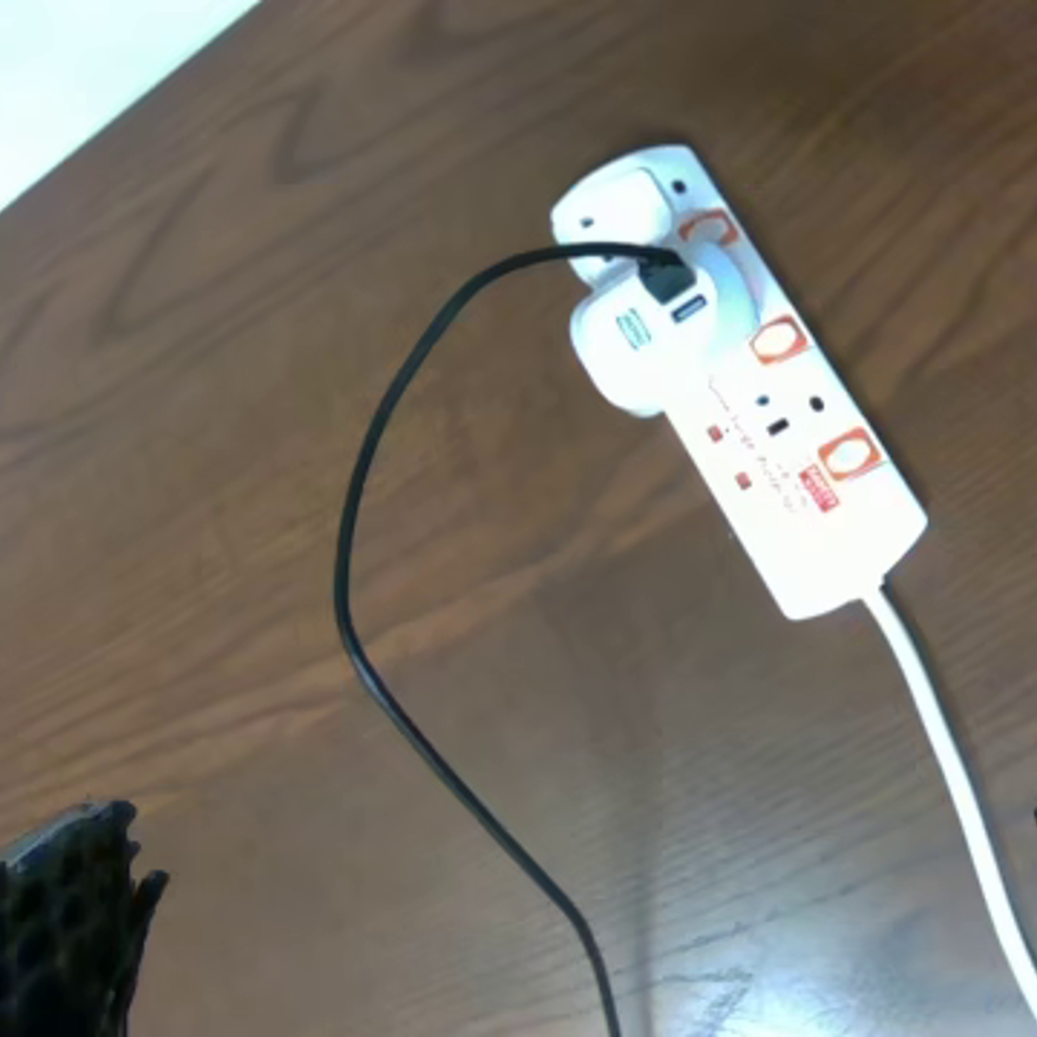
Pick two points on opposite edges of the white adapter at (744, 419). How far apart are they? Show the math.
Real span: about 20.7 cm
Endpoints: (585, 177), (862, 598)
Span in the image = sqrt((862 - 585)^2 + (598 - 177)^2) = 504 px
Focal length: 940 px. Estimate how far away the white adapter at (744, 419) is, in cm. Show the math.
Distance = focal length * real span / span in the image = 940 * 20.7 / 504 = 38.6 cm
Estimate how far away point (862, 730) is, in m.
0.369
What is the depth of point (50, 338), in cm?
51.3
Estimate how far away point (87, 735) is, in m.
0.487
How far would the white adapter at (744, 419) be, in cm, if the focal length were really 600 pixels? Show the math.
Distance = focal length * real span / span in the image = 600 * 20.7 / 504 = 24.6 cm
